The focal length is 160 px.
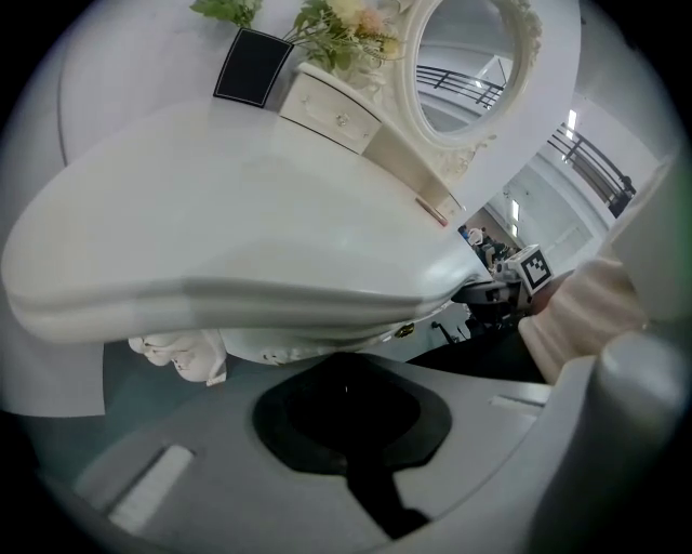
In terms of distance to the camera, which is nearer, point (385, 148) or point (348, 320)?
point (348, 320)

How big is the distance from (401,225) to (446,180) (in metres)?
0.627

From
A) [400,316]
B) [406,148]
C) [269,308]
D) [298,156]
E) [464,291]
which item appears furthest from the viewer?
[406,148]

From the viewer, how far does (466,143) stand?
1.364 ft

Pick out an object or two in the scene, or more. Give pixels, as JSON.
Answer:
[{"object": "carved white leg ornament", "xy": [178, 351]}, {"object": "oval mirror", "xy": [476, 61]}, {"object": "small gold knob", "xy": [404, 330]}]

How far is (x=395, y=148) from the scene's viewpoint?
0.320 m

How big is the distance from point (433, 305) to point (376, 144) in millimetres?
356

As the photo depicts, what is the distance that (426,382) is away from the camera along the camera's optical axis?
0.061 metres

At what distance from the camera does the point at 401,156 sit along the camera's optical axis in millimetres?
346

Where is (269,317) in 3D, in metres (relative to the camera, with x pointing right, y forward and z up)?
(-0.032, 0.063, -0.018)

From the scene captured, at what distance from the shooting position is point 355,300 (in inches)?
2.57

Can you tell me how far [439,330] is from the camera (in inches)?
57.76

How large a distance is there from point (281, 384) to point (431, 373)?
7.1 cm

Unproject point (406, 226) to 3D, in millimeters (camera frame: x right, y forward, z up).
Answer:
(62, 160, 50)

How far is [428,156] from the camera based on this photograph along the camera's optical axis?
0.440m

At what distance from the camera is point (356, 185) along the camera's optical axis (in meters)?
0.158

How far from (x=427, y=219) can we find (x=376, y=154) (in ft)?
0.663

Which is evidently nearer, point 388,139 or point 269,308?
point 269,308
